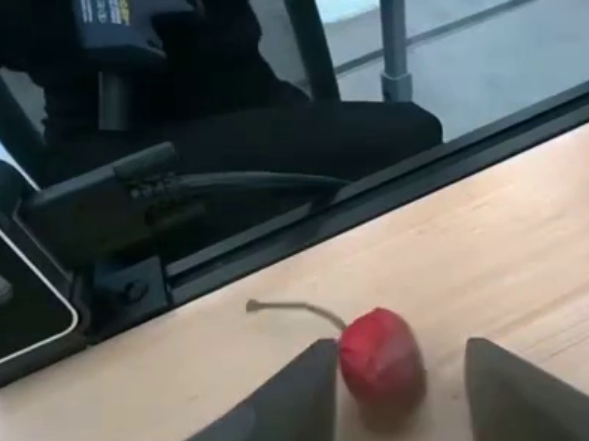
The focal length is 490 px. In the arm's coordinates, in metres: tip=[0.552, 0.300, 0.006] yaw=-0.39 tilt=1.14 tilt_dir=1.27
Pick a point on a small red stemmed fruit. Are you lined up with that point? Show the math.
Small red stemmed fruit: pixel (380, 358)
Where the gripper would land if it went straight down: (409, 353)
Offset right in the image ≈ -0.006 m
Offset up in the image ≈ -0.004 m
Image right, in the arm's axes = (cos(yaw), sin(yaw)) = (cos(-0.39), sin(-0.39)) = (0.925, -0.380)
Image up, in the arm's axes = (-sin(yaw), cos(yaw)) = (0.380, 0.925)
Move = offset right × image right + offset up × image up = -0.006 × (0.925, -0.380) + (-0.004) × (0.380, 0.925) = (-0.007, -0.001) m
Target = tip + move = (0.552, 0.300) + (-0.007, -0.001) = (0.545, 0.299) m
Length of the move = √((-0.007)² + (-0.001)²) = 0.007 m
Lined up (within 0.02 m)? 0.007 < 0.02, so yes
